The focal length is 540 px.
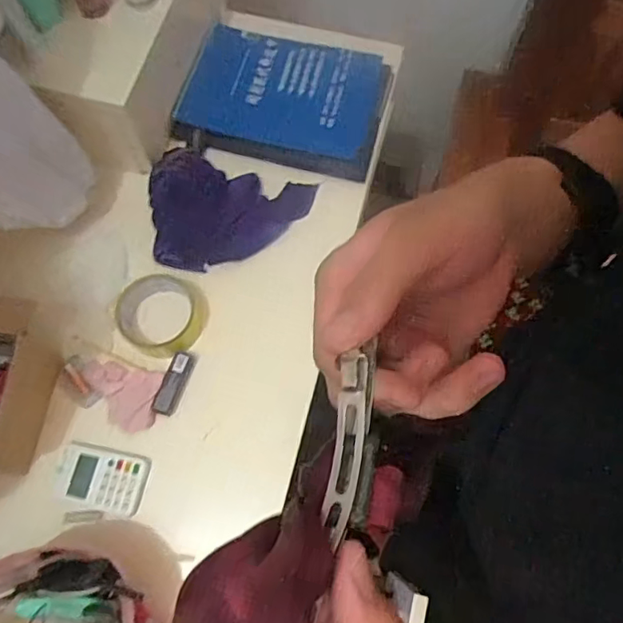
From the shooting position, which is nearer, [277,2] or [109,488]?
[109,488]

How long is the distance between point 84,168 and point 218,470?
1.159 feet

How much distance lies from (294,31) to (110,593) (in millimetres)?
701

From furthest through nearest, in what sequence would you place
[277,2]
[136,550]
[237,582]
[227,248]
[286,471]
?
[277,2] → [227,248] → [286,471] → [136,550] → [237,582]

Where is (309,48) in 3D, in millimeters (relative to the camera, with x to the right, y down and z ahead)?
(-3, -336, 683)

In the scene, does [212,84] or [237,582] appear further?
[212,84]

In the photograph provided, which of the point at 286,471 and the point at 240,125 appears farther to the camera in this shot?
the point at 240,125

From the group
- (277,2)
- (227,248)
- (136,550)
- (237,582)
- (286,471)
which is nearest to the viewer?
(237,582)

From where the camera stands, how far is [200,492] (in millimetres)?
549

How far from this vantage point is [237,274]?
630 millimetres

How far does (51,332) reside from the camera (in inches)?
22.49

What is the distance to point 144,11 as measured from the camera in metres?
0.565

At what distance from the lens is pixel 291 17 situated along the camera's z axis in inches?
28.32

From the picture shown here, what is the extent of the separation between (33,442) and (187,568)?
0.206 meters

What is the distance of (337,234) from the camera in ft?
2.126

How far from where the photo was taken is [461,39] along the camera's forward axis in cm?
78.6

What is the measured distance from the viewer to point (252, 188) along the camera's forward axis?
63.5 cm

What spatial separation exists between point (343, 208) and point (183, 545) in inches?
16.02

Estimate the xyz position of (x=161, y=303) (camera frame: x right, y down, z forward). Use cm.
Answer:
(-16.8, -0.8, 59.9)

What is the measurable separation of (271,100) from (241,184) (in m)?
0.121

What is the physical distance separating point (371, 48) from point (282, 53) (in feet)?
0.430

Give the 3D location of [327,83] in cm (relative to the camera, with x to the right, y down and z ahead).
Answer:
(2.0, -28.6, 67.1)

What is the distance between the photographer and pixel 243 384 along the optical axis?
1.971 ft
